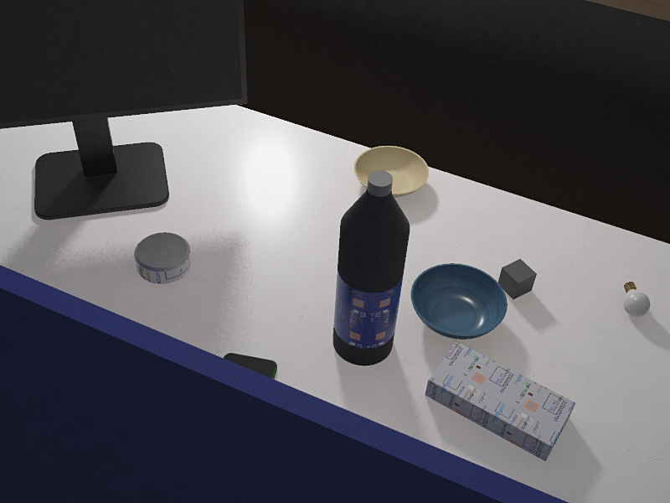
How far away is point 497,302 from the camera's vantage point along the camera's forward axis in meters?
1.225

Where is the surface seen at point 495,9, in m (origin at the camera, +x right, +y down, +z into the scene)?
(0.315, -0.474, 1.607)

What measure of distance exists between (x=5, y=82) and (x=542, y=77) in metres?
1.015

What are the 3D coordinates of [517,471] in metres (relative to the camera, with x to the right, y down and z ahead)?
(0.235, 0.284, 1.056)

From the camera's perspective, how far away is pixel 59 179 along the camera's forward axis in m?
1.400

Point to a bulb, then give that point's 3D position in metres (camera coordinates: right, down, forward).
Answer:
(635,301), at (0.450, 0.075, 1.227)

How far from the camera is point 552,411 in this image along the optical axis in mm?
1080

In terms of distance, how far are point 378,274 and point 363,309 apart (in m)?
0.070

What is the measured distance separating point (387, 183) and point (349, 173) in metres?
0.497

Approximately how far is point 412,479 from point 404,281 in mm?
712

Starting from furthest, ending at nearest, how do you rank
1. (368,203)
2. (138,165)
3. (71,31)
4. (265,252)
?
(138,165) → (265,252) → (71,31) → (368,203)

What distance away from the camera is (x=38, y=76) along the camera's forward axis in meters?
1.245

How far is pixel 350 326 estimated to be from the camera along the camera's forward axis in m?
1.112

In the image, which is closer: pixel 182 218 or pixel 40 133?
pixel 182 218

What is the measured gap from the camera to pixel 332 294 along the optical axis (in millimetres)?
1256

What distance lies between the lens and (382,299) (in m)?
1.067

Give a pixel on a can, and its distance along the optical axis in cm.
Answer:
(162, 257), 124.7 cm

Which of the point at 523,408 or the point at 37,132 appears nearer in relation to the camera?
the point at 523,408

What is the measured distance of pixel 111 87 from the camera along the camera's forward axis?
1.288 metres
